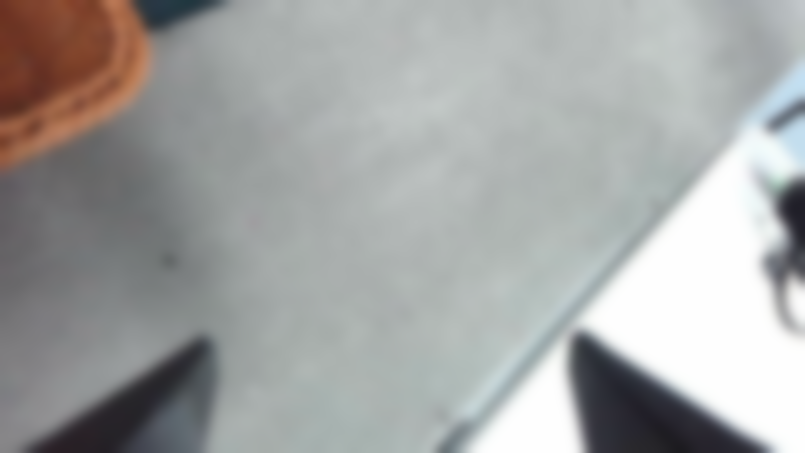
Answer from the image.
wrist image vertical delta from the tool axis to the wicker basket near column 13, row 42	up: 0.03 meters
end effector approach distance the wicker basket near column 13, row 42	0.21 meters
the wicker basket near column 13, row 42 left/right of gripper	left
